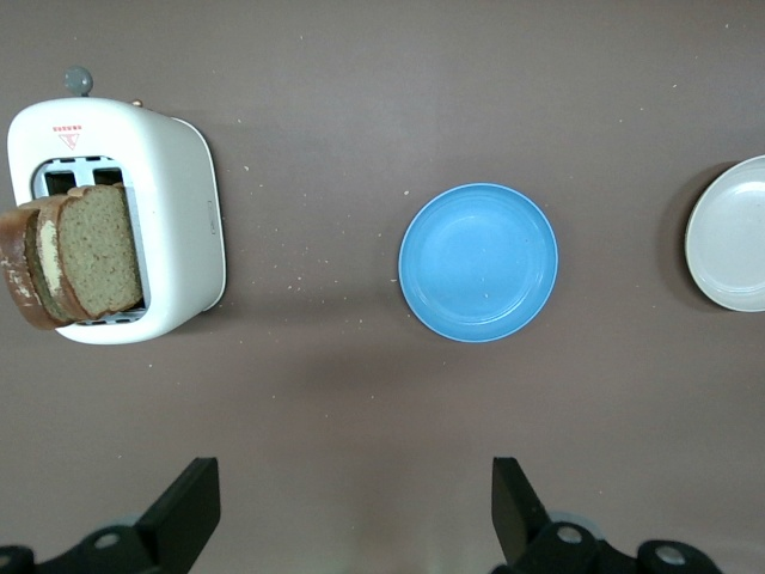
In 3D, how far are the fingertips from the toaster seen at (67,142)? ~40.0 centimetres
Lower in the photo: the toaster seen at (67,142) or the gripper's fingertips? the gripper's fingertips
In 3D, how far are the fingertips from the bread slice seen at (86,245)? ~32.7 centimetres
